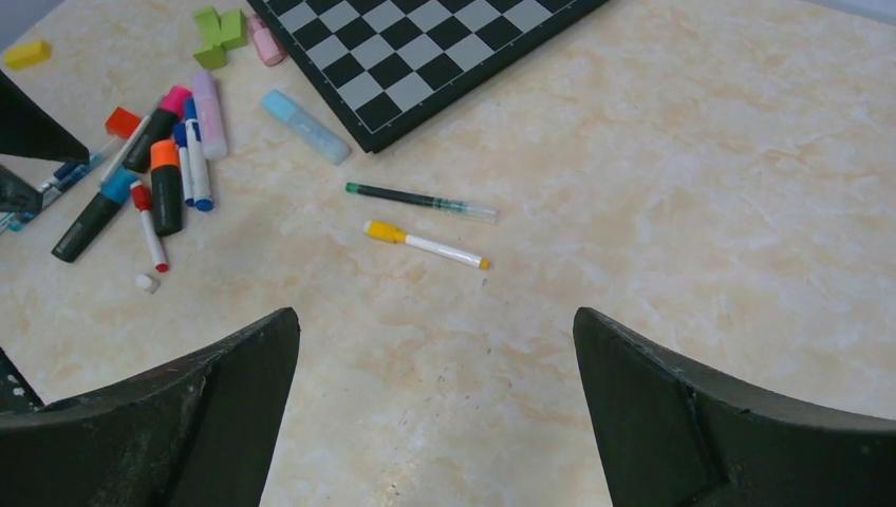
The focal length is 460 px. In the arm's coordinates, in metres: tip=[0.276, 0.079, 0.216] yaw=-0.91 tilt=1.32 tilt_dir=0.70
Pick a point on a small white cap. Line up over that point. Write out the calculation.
Small white cap: pixel (144, 280)
Going straight down, the gripper lands at: (482, 407)
Offset right in the picture ≈ -0.304 m
Offset up in the picture ≈ 0.115 m
Picture right, in the arm's axes = (cos(yaw), sin(yaw)) = (cos(-0.91), sin(-0.91)) = (0.614, -0.790)
Picture up, in the arm's axes = (-sin(yaw), cos(yaw)) = (0.790, 0.614)
Move = offset right · picture right + offset up · picture up = -0.304 · (0.614, -0.790) + 0.115 · (0.790, 0.614) = (-0.096, 0.311) m
Target = tip + move = (0.276, 0.079) + (-0.096, 0.311) = (0.180, 0.390) m
Length of the move = √((-0.096)² + 0.311²) = 0.325 m
Lined up before the move (within 0.02 m)? 0.325 ≥ 0.02, so no
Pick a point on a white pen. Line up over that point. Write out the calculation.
White pen: pixel (203, 201)
Going straight down, the gripper lands at: (482, 407)
Offset right in the picture ≈ -0.258 m
Offset up in the picture ≈ 0.191 m
Picture right, in the arm's axes = (cos(yaw), sin(yaw)) = (cos(-0.91), sin(-0.91)) = (0.614, -0.790)
Picture up, in the arm's axes = (-sin(yaw), cos(yaw)) = (0.790, 0.614)
Move = offset right · picture right + offset up · picture up = -0.258 · (0.614, -0.790) + 0.191 · (0.790, 0.614) = (-0.008, 0.321) m
Target = tip + move = (0.276, 0.079) + (-0.008, 0.321) = (0.268, 0.400) m
Length of the move = √((-0.008)² + 0.321²) = 0.321 m
Lined up before the move (within 0.02 m)? 0.321 ≥ 0.02, so no
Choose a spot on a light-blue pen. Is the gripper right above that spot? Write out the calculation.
Light-blue pen: pixel (284, 110)
Going straight down, the gripper lands at: (482, 407)
Offset right in the picture ≈ -0.186 m
Offset up in the picture ≈ 0.285 m
Picture right, in the arm's axes = (cos(yaw), sin(yaw)) = (cos(-0.91), sin(-0.91)) = (0.614, -0.790)
Picture up, in the arm's axes = (-sin(yaw), cos(yaw)) = (0.790, 0.614)
Move = offset right · picture right + offset up · picture up = -0.186 · (0.614, -0.790) + 0.285 · (0.790, 0.614) = (0.111, 0.322) m
Target = tip + move = (0.276, 0.079) + (0.111, 0.322) = (0.387, 0.401) m
Length of the move = √(0.111² + 0.322²) = 0.341 m
Lined up (within 0.02 m)? 0.341 ≥ 0.02, so no
